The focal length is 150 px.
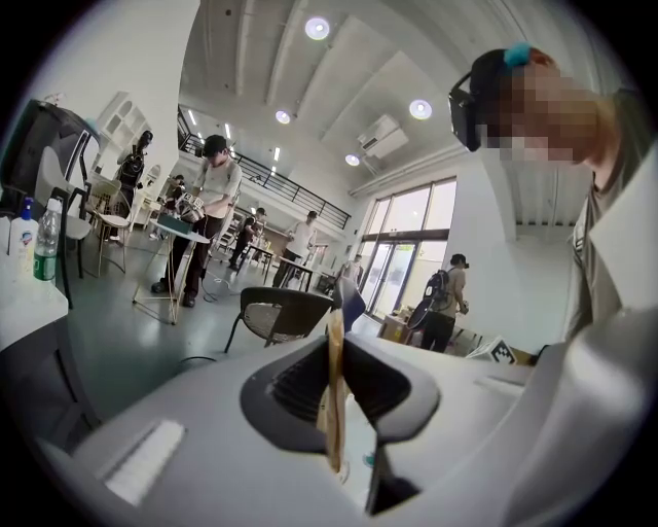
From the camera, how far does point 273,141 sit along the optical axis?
4.395 m

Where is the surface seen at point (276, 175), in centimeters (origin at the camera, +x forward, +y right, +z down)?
(475.0, -189.4, -303.4)

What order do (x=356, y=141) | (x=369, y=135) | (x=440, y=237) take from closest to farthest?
(x=440, y=237), (x=369, y=135), (x=356, y=141)

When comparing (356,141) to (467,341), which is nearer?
(467,341)

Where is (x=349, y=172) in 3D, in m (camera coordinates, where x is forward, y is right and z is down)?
(5.434, 0.682, -3.508)

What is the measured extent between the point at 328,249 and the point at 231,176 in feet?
16.836

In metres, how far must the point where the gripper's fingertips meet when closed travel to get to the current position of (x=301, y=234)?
2.435

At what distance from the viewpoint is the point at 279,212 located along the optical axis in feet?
15.734

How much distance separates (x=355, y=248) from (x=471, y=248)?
3524mm

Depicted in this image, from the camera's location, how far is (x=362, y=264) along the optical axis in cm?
512.4

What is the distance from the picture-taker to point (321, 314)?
2.659ft

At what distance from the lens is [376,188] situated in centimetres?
502.1

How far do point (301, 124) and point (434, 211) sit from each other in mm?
5020

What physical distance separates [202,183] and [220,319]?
1.232m

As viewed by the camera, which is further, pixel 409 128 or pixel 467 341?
pixel 409 128

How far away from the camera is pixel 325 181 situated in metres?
5.214

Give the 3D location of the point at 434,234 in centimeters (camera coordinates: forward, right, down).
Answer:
(313.3, 235.0, -67.6)

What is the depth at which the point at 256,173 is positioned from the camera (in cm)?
432.7

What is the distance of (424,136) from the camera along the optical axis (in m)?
3.041

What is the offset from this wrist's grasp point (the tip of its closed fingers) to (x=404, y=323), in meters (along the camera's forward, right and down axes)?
(2.185, 1.182, 0.922)

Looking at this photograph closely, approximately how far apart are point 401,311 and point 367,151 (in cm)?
448.7

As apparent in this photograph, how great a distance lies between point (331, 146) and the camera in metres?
4.790

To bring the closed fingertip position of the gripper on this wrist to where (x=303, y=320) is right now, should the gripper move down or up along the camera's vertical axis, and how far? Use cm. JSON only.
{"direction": "down", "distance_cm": 23.6}

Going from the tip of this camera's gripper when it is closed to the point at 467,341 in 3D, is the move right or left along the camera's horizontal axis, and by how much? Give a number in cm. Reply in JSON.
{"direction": "right", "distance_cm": 197.5}

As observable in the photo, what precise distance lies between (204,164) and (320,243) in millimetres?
5011

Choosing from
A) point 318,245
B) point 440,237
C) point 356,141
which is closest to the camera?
point 440,237
